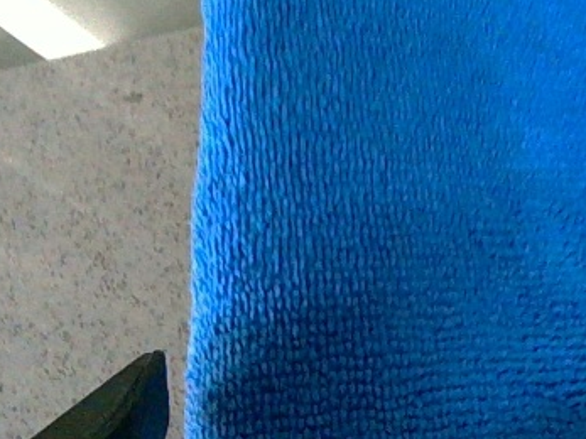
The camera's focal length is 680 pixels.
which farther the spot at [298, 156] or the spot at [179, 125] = the spot at [179, 125]
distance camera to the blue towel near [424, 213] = 0.118 meters
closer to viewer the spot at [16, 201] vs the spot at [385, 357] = the spot at [385, 357]
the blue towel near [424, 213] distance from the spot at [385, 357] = 0.027 meters
